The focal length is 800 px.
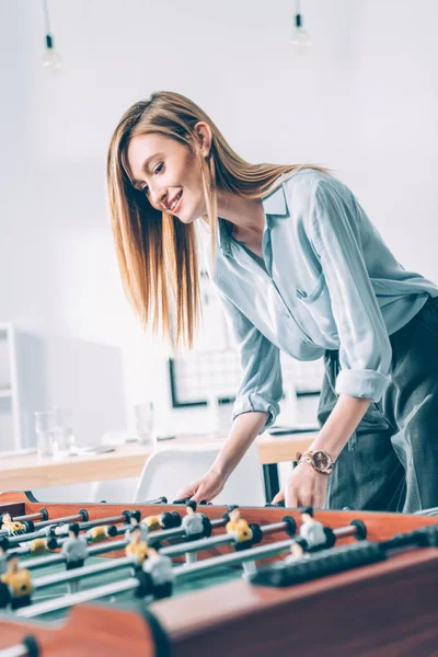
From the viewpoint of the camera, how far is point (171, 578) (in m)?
0.82

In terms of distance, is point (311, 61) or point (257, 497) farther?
point (311, 61)

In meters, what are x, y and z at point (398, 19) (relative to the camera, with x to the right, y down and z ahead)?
(1.01, -1.74, 4.54)

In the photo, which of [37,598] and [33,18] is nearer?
[37,598]

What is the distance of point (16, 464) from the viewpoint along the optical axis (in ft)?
9.73

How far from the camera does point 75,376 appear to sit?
4.72m

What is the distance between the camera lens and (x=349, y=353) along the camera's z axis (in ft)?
4.39

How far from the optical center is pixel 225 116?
4762 millimetres

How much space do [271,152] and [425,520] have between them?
3993mm

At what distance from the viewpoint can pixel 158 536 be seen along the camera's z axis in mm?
1073

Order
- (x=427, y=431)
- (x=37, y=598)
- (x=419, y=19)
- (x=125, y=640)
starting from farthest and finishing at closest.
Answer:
(x=419, y=19)
(x=427, y=431)
(x=37, y=598)
(x=125, y=640)

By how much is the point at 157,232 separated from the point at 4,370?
3.20 m

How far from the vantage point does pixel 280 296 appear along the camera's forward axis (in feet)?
5.24

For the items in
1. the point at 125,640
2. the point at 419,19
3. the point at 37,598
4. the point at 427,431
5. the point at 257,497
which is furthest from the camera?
the point at 419,19

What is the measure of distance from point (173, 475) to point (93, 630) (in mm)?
1799

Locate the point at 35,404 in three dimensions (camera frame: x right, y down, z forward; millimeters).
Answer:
(-1070, 444, 4691)

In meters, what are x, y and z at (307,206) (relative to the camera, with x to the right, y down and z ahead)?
(0.16, -0.22, 1.43)

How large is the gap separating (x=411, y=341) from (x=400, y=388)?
93 millimetres

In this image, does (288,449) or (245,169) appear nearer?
(245,169)

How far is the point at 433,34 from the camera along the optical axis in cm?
445

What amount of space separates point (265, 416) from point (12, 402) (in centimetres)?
315

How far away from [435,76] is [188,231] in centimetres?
320

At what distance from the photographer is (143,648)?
0.56 meters
